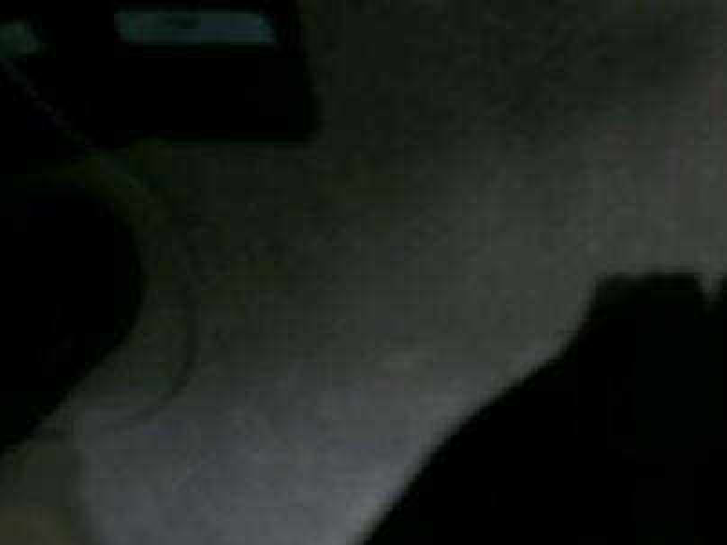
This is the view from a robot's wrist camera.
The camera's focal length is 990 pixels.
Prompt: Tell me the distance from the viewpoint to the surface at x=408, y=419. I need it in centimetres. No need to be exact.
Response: 82 centimeters from the camera.

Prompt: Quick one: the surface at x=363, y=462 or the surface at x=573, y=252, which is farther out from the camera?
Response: My answer is the surface at x=363, y=462.

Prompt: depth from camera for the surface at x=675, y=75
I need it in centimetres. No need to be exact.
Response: It's roughly 61 centimeters from the lens.

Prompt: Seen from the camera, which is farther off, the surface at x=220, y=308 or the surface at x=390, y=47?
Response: The surface at x=220, y=308 is further away.

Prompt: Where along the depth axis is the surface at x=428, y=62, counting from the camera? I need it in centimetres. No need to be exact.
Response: Looks like 66 centimeters.

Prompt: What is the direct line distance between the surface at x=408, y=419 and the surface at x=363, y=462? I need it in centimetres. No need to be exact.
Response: ~7 centimeters

